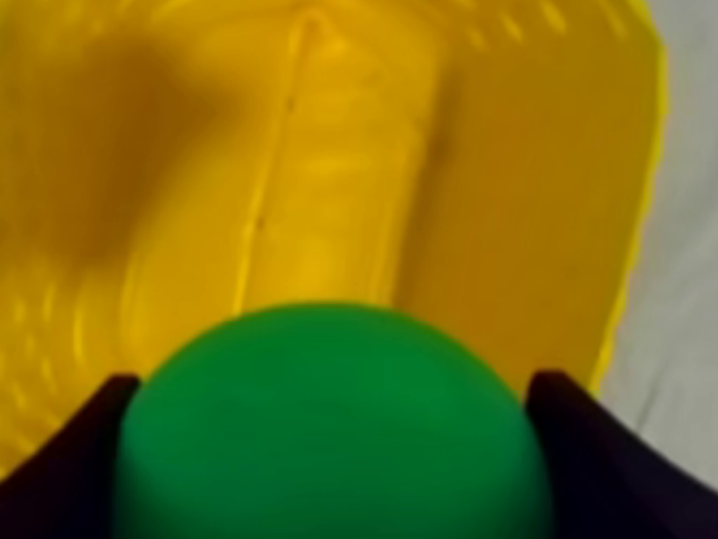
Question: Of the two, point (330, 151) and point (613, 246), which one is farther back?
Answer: Between point (330, 151) and point (613, 246), the greater distance from the camera belongs to point (330, 151).

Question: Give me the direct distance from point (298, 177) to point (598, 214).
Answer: As the crow flies, point (298, 177) to point (598, 214) is 4.7 inches.

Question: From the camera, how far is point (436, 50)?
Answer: The range from the camera to point (436, 50) is 12.4 inches.

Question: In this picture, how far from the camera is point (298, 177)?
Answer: Point (298, 177) is at a depth of 12.5 inches.

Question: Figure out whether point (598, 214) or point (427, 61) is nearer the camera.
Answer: Comparing point (427, 61) with point (598, 214), the nearer to the camera is point (598, 214).

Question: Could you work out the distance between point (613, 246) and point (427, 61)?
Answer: A straight line from point (613, 246) to point (427, 61) would be 4.6 inches long.

